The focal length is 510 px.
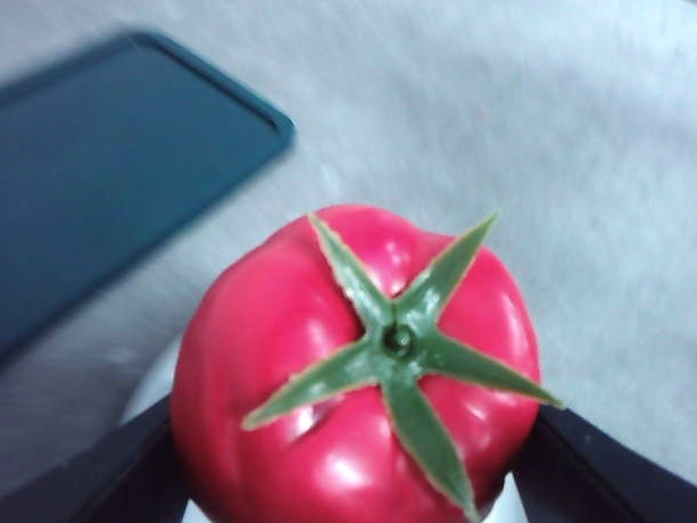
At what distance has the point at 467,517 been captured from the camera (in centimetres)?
8.5

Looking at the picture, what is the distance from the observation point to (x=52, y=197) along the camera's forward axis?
0.957ft

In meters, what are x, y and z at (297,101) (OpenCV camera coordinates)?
(-0.038, -0.120, 0.390)

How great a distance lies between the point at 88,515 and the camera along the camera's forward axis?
76 mm

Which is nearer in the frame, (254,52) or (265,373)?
(265,373)

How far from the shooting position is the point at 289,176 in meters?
0.343

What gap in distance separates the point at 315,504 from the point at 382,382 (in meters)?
0.022

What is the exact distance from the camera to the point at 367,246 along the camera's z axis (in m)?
0.106

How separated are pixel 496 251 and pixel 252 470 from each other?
0.282 m

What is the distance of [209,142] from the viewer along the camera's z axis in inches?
13.38

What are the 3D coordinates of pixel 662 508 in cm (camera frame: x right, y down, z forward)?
(4.2, 3.3, 6.8)

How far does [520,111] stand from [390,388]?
406 mm

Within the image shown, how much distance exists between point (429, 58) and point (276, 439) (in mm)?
440

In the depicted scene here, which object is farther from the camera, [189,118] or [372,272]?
[189,118]

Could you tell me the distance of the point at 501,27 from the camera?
0.524 m

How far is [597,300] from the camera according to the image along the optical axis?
33.5 centimetres

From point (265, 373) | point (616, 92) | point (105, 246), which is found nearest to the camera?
point (265, 373)
